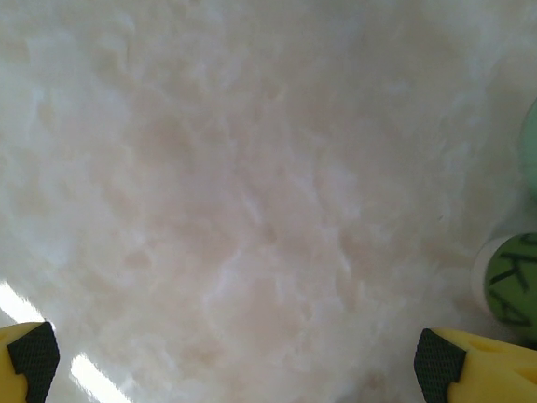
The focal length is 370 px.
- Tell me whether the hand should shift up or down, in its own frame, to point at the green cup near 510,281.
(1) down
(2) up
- 1
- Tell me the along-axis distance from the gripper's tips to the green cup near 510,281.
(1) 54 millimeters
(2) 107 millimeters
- 2
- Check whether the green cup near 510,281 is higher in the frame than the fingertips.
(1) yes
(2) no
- 1
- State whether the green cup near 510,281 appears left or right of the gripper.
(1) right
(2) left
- 1
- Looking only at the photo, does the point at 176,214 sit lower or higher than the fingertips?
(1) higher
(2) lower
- 1
